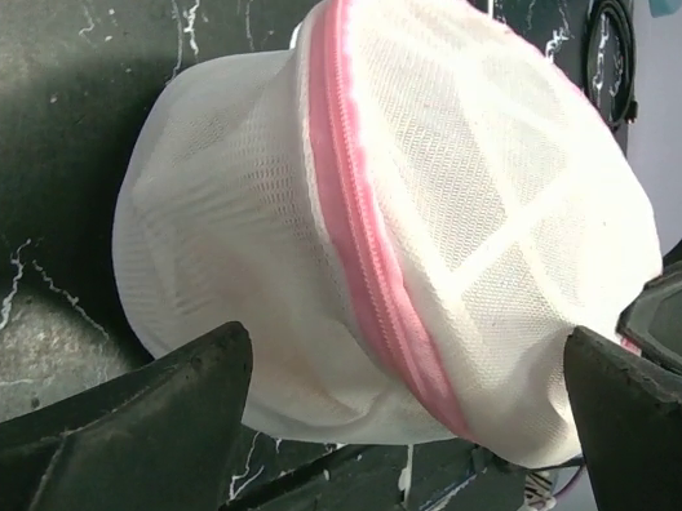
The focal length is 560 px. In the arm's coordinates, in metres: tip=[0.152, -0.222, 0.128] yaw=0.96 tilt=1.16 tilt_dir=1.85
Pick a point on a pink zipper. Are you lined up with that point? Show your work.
Pink zipper: at (389, 320)
Where the gripper would land if lowered straight down: (406, 337)
Offset right in the image ≈ -0.024 m
Offset up in the image ≈ 0.009 m
Image right, in the arm's axes = (cos(yaw), sin(yaw)) = (cos(0.96), sin(0.96)) = (0.574, 0.819)
Image up, in the arm's axes = (-sin(yaw), cos(yaw)) = (-0.819, 0.574)
Move = offset right × image right + offset up × image up = -0.024 × (0.574, 0.819) + 0.009 × (-0.819, 0.574) = (-0.021, -0.014) m
Target = tip + move = (0.152, -0.222) + (-0.021, -0.014) = (0.131, -0.236) m
Length of the move = √((-0.021)² + (-0.014)²) = 0.025 m
Lined up (within 0.02 m)? 0.025 ≥ 0.02, so no
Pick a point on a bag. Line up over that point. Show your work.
Bag: at (385, 204)
Where the gripper would land if lowered straight down: (406, 337)
Offset right in the image ≈ -0.024 m
Offset up in the image ≈ 0.034 m
Image right, in the arm's axes = (cos(yaw), sin(yaw)) = (cos(0.96), sin(0.96)) = (0.574, 0.819)
Image up, in the arm's axes = (-sin(yaw), cos(yaw)) = (-0.819, 0.574)
Move = offset right × image right + offset up × image up = -0.024 × (0.574, 0.819) + 0.034 × (-0.819, 0.574) = (-0.042, 0.000) m
Target = tip + move = (0.152, -0.222) + (-0.042, 0.000) = (0.110, -0.222) m
Length of the move = √((-0.042)² + 0.000²) = 0.042 m
Lined up before the move (within 0.02 m)? 0.042 ≥ 0.02, so no
